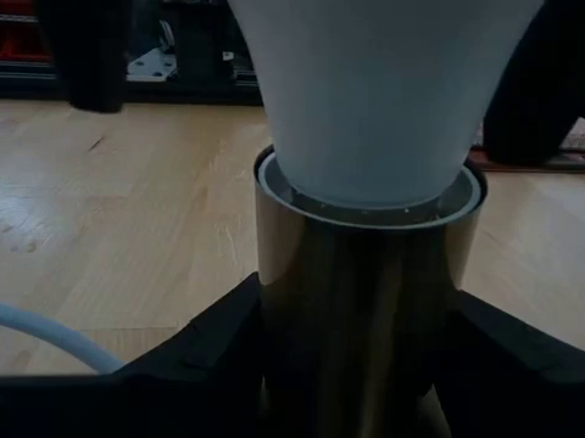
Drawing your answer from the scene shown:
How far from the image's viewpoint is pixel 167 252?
17.6cm

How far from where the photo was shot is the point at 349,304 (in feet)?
0.214

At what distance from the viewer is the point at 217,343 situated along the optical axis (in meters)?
0.067

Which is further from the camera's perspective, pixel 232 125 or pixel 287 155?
pixel 232 125

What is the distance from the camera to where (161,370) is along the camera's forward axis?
0.191ft

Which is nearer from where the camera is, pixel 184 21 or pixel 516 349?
pixel 516 349

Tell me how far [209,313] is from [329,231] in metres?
0.034

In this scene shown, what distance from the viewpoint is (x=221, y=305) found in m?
0.084

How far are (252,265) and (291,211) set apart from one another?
0.110 metres

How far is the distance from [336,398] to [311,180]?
4.5 cm

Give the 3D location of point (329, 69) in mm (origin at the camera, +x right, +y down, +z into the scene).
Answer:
(5, -19, 49)

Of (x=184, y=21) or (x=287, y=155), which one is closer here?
(x=287, y=155)

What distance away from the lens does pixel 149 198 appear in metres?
0.215

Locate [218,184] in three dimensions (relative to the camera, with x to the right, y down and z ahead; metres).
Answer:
(-0.043, -0.020, 0.236)

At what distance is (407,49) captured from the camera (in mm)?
45

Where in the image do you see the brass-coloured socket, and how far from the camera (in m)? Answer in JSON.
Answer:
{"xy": [366, 280], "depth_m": 0.062}

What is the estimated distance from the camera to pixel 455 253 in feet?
0.212

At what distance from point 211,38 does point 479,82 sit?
14.52 inches
